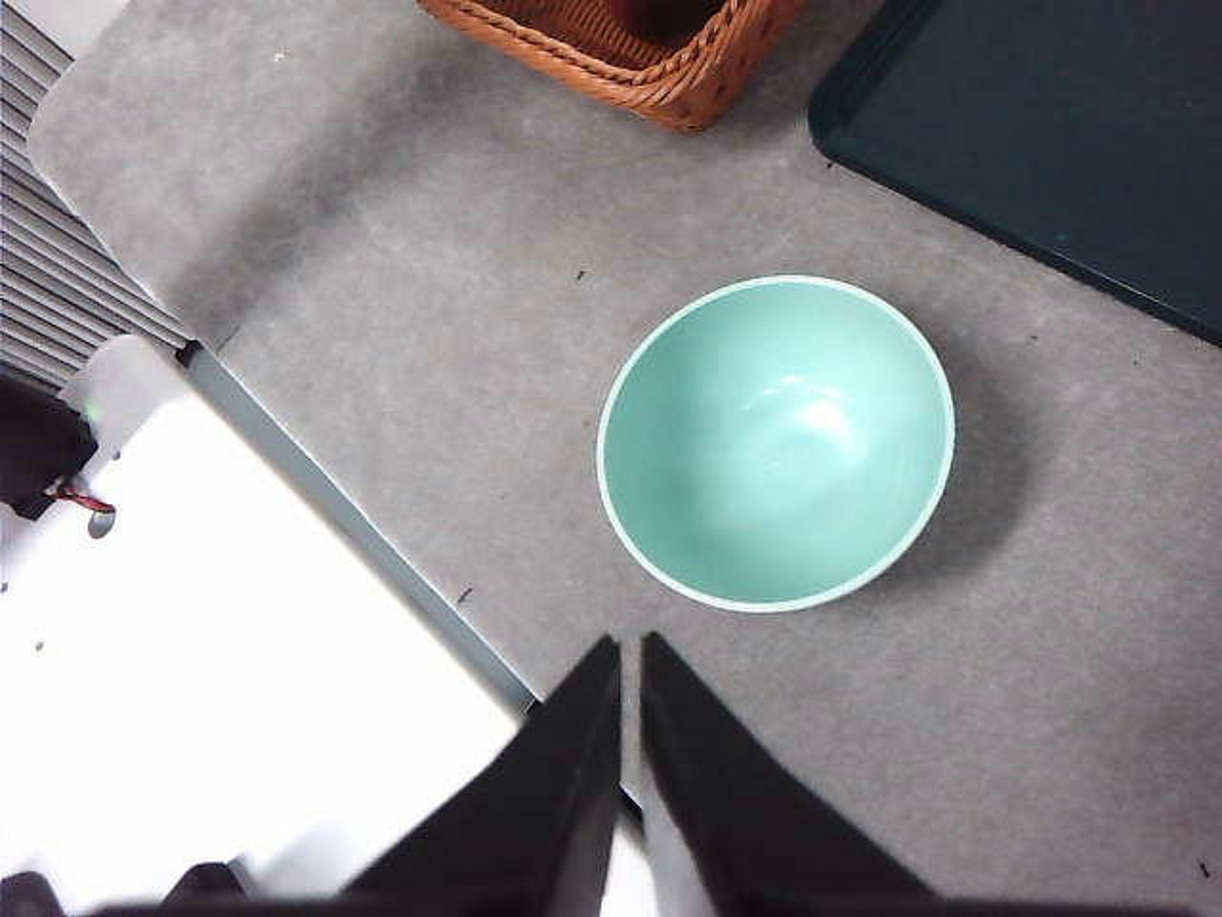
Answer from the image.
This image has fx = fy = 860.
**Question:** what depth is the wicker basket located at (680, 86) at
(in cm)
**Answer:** About 34.7 centimetres.

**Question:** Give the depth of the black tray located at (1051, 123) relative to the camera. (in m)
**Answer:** About 0.346 metres.

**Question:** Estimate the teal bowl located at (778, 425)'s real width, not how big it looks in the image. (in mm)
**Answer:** About 123 millimetres.

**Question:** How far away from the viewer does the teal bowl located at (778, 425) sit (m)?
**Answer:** About 0.343 metres.

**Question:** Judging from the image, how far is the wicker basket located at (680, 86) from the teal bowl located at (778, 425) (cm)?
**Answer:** About 14.1 centimetres.

